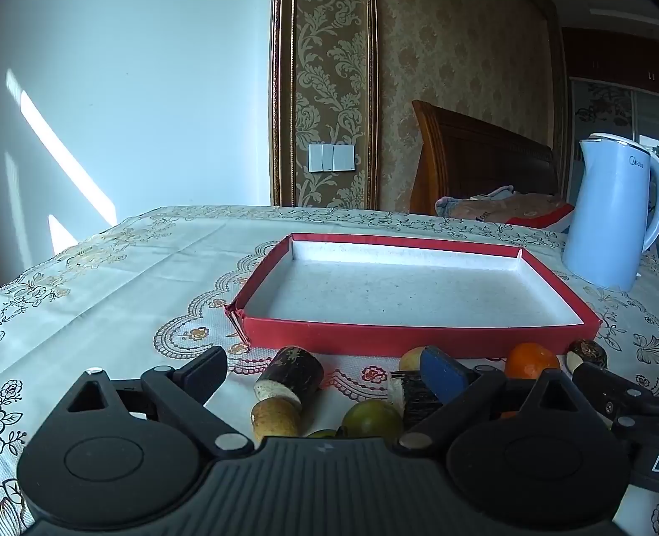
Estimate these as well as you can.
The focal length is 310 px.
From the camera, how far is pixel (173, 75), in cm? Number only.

70.1

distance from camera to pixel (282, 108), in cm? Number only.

84.3

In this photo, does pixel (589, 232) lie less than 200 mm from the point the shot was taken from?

Nope.

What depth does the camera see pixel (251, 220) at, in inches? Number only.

23.1

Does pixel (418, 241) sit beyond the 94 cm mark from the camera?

Nope.

